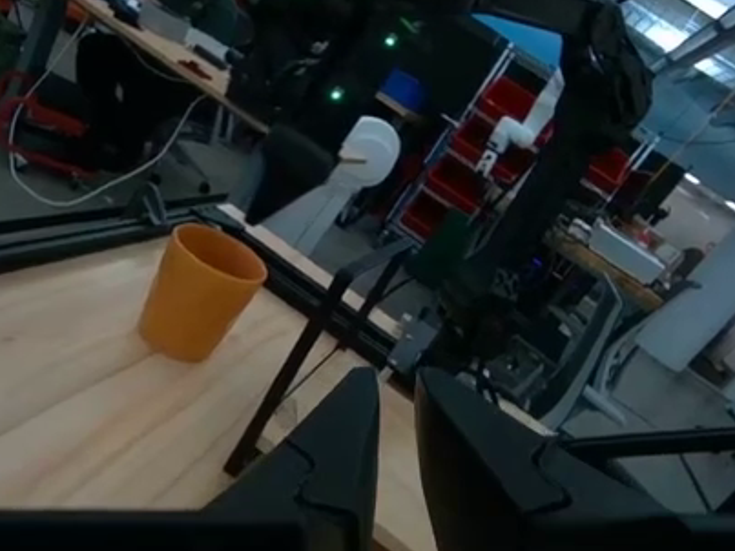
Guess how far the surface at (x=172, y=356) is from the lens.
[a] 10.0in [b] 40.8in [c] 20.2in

c

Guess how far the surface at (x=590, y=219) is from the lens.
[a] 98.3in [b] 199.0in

a

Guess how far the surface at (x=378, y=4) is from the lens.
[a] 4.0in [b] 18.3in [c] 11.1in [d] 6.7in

b

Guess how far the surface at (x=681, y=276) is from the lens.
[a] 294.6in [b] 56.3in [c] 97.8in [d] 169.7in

c

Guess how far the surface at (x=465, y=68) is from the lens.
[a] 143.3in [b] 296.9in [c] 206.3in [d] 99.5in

a

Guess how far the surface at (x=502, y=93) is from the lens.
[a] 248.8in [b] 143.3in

b

